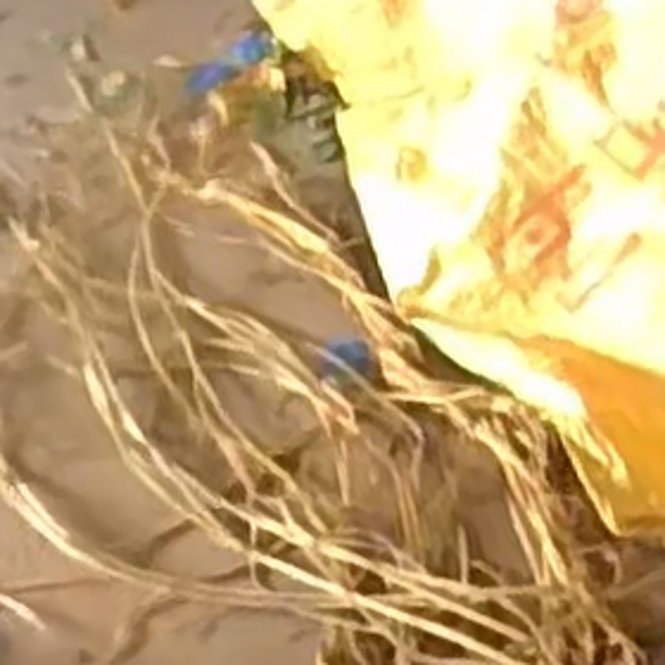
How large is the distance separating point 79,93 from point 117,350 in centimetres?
43.2

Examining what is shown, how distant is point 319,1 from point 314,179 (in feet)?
1.10

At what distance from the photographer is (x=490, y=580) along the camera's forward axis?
1.03 metres

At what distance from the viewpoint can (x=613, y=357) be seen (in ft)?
3.83

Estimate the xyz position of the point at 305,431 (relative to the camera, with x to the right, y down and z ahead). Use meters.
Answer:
(-0.020, 0.074, 1.151)

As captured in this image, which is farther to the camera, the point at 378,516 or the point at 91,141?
the point at 91,141

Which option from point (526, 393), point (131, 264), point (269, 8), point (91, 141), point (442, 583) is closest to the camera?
point (442, 583)

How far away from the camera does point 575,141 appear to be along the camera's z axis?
118.0cm

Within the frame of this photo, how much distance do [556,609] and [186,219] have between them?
0.55m

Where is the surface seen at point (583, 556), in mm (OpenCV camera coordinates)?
(171, 153, 1043)

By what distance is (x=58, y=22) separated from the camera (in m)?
1.70

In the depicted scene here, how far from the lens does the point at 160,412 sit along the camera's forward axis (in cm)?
118.9

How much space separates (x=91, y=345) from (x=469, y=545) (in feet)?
1.22

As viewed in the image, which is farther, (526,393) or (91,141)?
(91,141)

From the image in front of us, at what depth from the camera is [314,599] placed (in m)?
1.02

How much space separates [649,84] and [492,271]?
207 millimetres

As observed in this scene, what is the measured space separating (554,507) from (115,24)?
34.09 inches

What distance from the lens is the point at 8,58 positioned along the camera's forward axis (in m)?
1.64

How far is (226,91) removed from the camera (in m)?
1.53

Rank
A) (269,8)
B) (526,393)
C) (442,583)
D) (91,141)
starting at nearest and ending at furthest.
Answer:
(442,583) → (526,393) → (91,141) → (269,8)

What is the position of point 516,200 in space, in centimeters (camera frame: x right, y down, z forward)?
(14.7, -10.5, 121.2)

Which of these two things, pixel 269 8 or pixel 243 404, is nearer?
pixel 243 404

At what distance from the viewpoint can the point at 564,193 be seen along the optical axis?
1.19 metres
